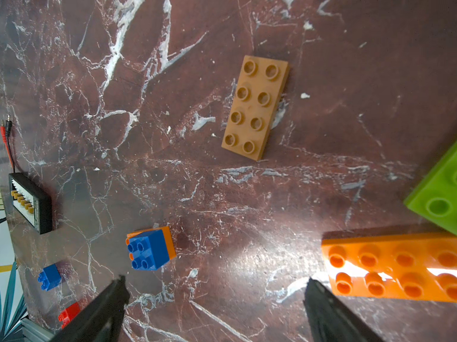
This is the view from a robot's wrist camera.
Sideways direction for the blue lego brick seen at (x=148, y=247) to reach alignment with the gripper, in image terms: right.
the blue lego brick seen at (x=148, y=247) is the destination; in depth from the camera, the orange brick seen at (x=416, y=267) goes farther
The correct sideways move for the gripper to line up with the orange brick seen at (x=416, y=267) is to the right.
